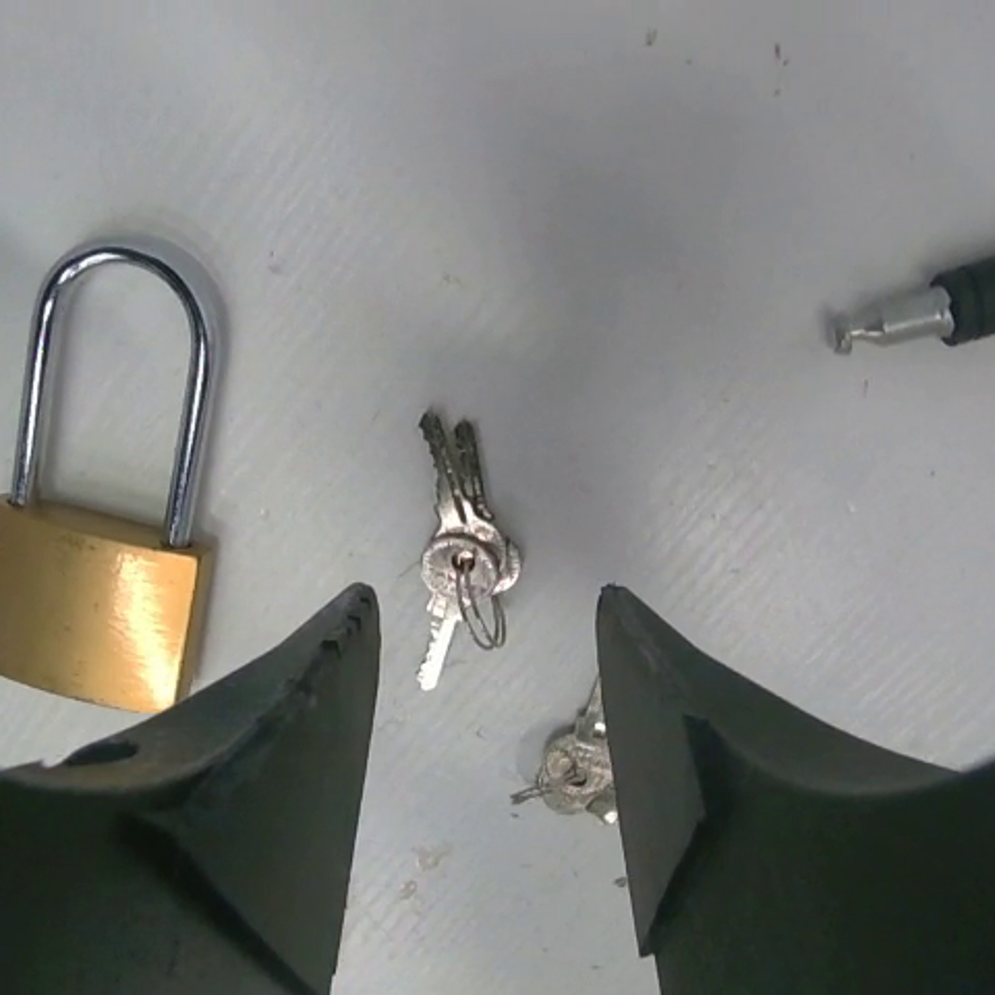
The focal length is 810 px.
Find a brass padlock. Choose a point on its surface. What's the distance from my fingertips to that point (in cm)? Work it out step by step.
Where the fingertips would meet: at (488, 598), depth ≈ 14.9 cm
Brass padlock: at (90, 600), depth ≈ 19.8 cm
Forward = object depth − fingertip depth = 19.8 − 14.9 = 4.9 cm
Right of the fingertips ≈ -9.9 cm
Down from the fingertips ≈ 0.6 cm
Straight-line distance = √(forward² + right² + down²) = √(4.9² + (-9.9)² + 0.6²) = 11.1 cm
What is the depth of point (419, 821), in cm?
22.4
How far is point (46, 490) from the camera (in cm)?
20.8
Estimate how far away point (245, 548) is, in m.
0.208
